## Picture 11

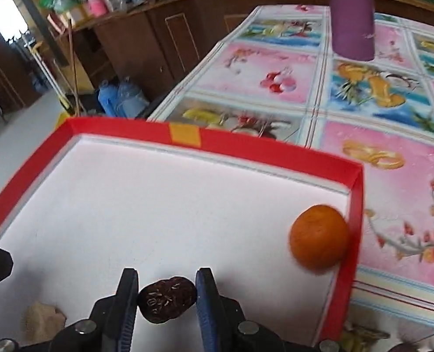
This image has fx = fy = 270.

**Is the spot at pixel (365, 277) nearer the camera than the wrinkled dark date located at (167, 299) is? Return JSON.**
{"answer": false}

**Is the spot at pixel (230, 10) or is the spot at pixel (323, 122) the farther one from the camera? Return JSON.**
{"answer": "spot at pixel (230, 10)"}

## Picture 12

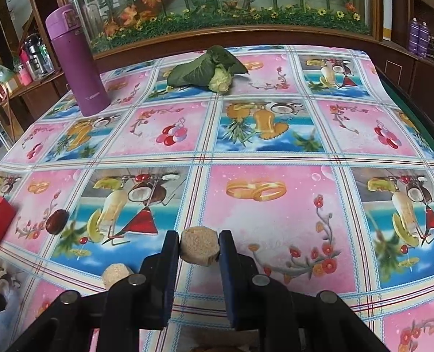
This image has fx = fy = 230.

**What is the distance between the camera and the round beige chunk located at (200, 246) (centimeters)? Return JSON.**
{"answer_cm": 11.7}

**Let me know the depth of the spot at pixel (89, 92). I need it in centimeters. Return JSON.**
{"answer_cm": 34.8}

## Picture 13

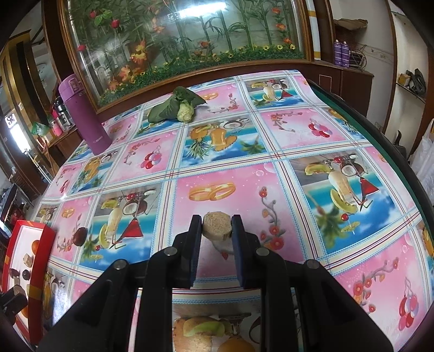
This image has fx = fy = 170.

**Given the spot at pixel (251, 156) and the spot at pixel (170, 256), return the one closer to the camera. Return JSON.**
{"answer": "spot at pixel (170, 256)"}

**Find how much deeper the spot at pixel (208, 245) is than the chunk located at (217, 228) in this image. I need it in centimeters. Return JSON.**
{"answer_cm": 3.1}

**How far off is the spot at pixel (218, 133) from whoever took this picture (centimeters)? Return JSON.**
{"answer_cm": 28.1}

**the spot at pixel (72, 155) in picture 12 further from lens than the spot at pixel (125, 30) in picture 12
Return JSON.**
{"answer": false}

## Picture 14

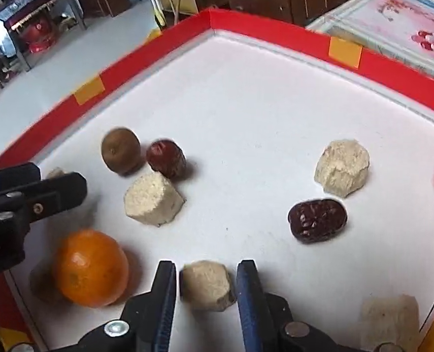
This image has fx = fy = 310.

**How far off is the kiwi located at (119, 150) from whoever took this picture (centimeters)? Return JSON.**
{"answer_cm": 17.0}

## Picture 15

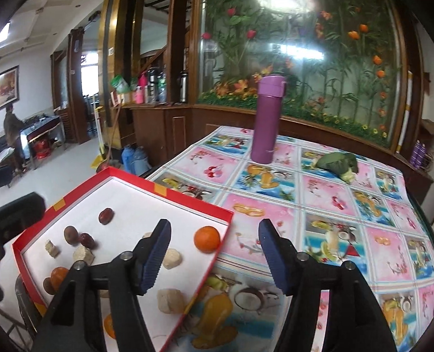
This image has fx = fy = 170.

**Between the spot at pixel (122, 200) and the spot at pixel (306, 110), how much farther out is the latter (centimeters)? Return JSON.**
{"answer_cm": 87.6}

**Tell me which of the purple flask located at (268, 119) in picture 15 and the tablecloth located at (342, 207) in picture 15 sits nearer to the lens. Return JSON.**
{"answer": "tablecloth"}

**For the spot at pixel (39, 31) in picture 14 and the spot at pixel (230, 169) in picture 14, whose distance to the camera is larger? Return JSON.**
{"answer": "spot at pixel (39, 31) in picture 14"}

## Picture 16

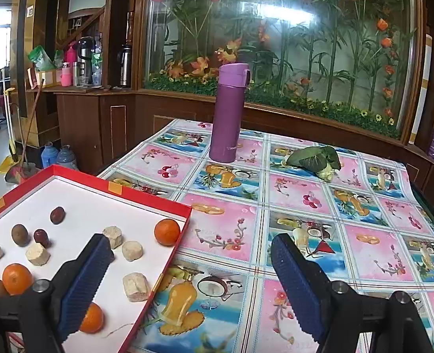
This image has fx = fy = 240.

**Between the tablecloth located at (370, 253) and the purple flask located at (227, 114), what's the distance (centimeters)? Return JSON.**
{"answer_cm": 39.2}

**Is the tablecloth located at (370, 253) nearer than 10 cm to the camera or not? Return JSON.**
{"answer": false}

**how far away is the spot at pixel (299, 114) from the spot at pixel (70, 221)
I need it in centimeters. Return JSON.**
{"answer_cm": 131.3}

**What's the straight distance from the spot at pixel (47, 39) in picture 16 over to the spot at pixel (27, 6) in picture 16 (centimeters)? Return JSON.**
{"answer_cm": 40.0}

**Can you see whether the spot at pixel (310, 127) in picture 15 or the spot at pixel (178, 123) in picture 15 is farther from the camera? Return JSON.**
{"answer": "spot at pixel (178, 123) in picture 15"}

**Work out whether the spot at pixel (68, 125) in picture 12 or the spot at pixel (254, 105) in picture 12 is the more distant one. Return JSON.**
{"answer": "spot at pixel (68, 125) in picture 12"}

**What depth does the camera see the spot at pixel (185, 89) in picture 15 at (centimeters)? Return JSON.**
{"answer_cm": 144.4}

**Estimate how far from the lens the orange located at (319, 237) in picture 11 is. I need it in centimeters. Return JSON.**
{"answer_cm": 12.0}

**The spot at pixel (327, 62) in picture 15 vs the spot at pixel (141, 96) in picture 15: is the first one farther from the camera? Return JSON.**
{"answer": false}

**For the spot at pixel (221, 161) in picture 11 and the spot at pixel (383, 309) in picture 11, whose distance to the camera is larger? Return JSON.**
{"answer": "spot at pixel (221, 161) in picture 11"}

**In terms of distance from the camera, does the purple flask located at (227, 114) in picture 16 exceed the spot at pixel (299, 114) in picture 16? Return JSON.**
{"answer": false}

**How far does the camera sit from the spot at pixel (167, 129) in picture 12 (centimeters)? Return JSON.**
{"answer_cm": 29.2}

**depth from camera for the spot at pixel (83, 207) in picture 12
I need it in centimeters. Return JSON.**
{"answer_cm": 21.0}

